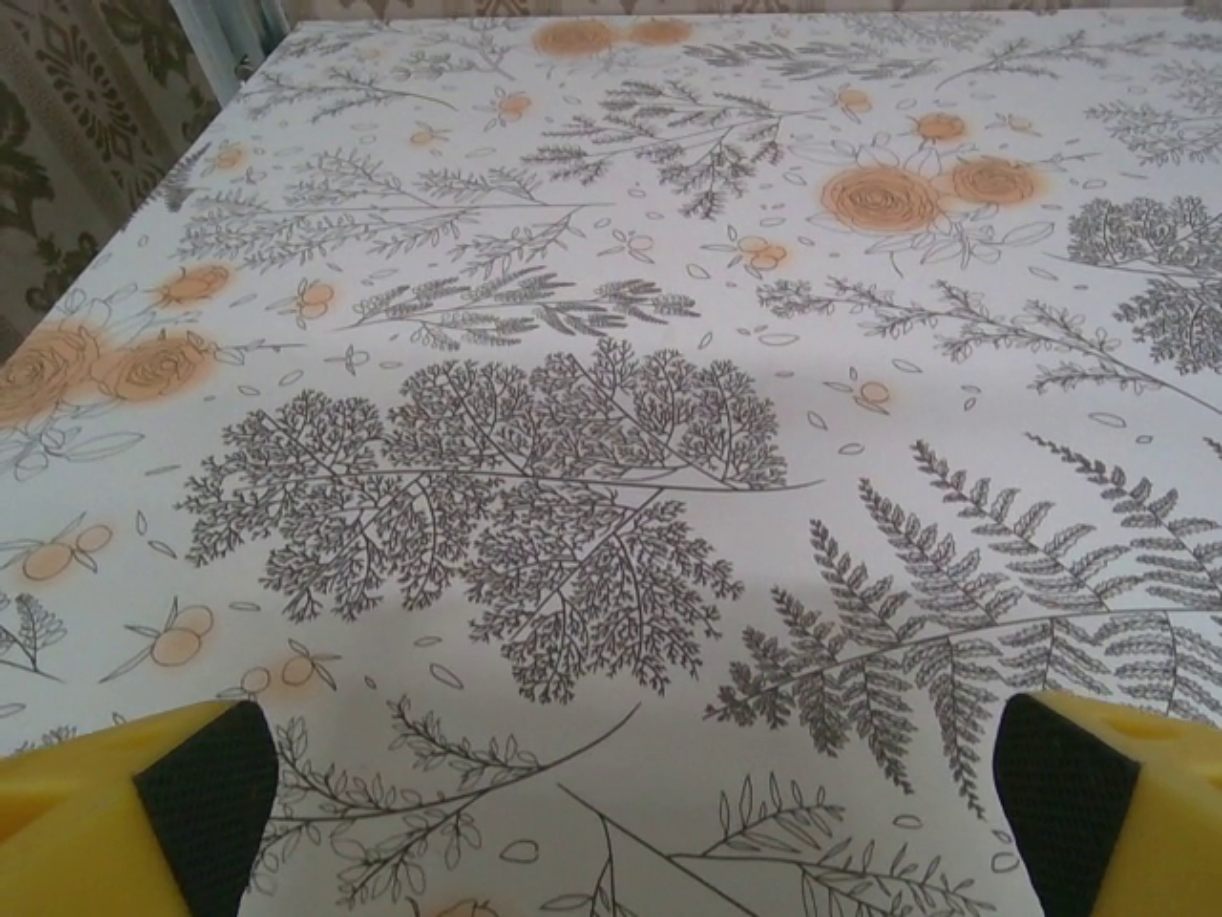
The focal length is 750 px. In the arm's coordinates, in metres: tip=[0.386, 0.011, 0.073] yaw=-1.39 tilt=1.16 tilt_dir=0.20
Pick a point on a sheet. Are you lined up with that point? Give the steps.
Sheet: pixel (631, 421)
Spot straight below the gripper: (644, 846)
Error right in the picture ≈ 0.000 m
Error up in the picture ≈ 0.105 m
Picture right, in the arm's axes = (cos(yaw), sin(yaw)) = (cos(-1.39), sin(-1.39)) = (0.180, -0.984)
Picture up, in the arm's axes = (-sin(yaw), cos(yaw)) = (0.984, 0.180)
Move = error right * picture right + error up * picture up = 0.000 * (0.180, -0.984) + 0.105 * (0.984, 0.180) = (0.103, 0.019) m
New position = tip + move = (0.386, 0.011) + (0.103, 0.019) = (0.489, 0.030) m
Distance to move = sqrt(0.103^2 + 0.019^2) = 0.105 m
Lined up (within 0.02 m)? 0.105 >= 0.02, so no
